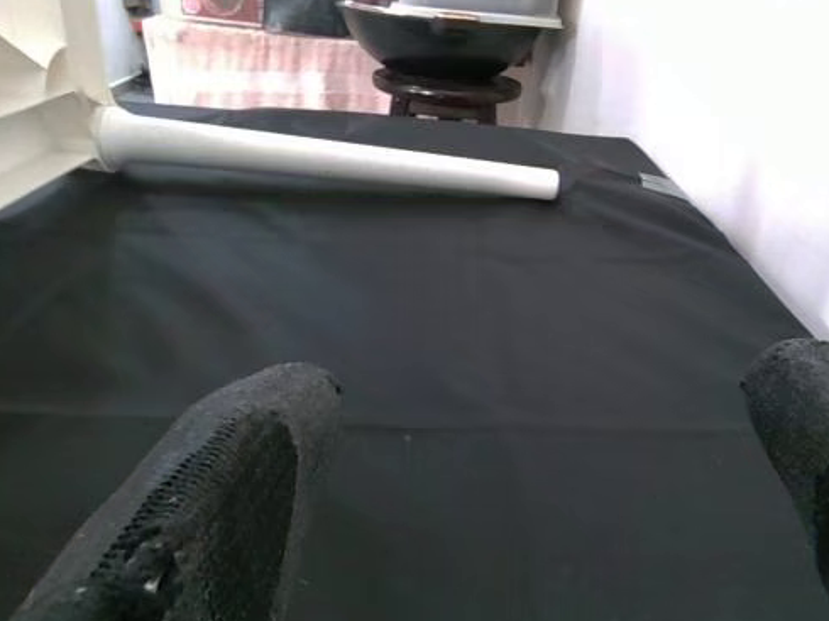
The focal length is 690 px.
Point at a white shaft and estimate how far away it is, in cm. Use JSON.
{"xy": [131, 137], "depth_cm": 58.4}
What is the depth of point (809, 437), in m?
0.084
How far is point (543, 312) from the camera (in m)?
0.468
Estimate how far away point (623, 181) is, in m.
0.731
